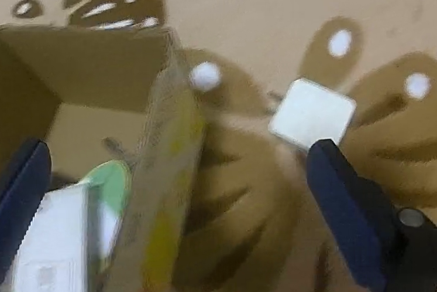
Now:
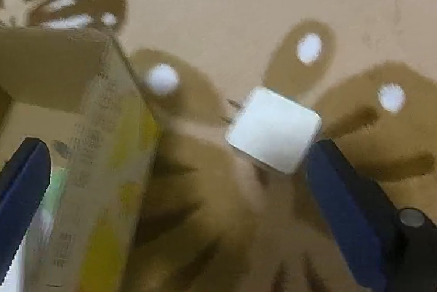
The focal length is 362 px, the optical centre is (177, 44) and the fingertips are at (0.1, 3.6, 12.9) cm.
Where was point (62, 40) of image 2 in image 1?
[119, 39]
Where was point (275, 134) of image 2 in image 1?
[314, 121]
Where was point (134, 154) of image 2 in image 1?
[187, 145]
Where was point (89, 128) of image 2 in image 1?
[155, 118]
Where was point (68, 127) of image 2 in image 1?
[120, 123]
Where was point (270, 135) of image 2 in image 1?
[310, 123]
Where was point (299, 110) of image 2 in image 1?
[336, 99]
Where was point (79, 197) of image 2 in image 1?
[146, 184]
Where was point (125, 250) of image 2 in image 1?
[178, 236]
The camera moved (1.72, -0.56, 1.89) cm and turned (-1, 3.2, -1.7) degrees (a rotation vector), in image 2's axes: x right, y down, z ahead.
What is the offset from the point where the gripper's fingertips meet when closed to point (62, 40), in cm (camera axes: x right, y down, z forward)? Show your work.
In image 1: (119, 39)
Lens distortion: too large to triangulate
Depth ≈ 18.7 cm
Right of the camera ≈ -6.2 cm
Down from the camera ≈ -0.2 cm
Offset = (right, down, depth) - fingertips = (-6.2, -0.2, 18.7) - (0.1, 3.6, 12.9) = (-6.3, -3.8, 5.8) cm
Is that point where the fingertips would close? no
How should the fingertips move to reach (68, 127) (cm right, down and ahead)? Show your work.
In image 1: (120, 123)
Lens distortion: too large to triangulate
Depth ≈ 26.4 cm
Right of the camera ≈ -8.4 cm
Down from the camera ≈ 6.3 cm
Offset = (right, down, depth) - fingertips = (-8.4, 6.3, 26.4) - (0.1, 3.6, 12.9) = (-8.5, 2.7, 13.5) cm
Is that point where the fingertips would close? no
